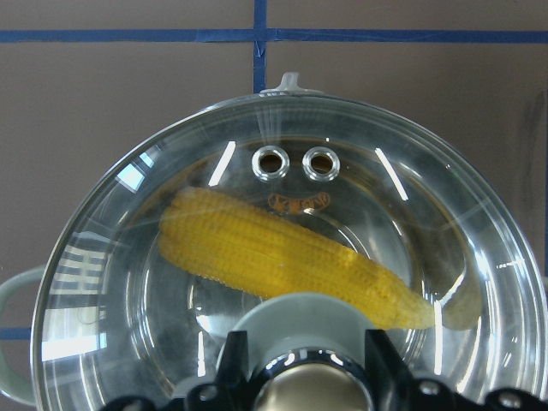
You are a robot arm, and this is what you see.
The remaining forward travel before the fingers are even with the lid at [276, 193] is 9 centimetres.
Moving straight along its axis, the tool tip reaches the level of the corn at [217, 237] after 7 centimetres.
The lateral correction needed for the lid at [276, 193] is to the left.
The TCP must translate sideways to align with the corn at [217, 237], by 5 centimetres to the left.
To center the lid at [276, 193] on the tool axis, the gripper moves 1 centimetre to the left and 6 centimetres up.
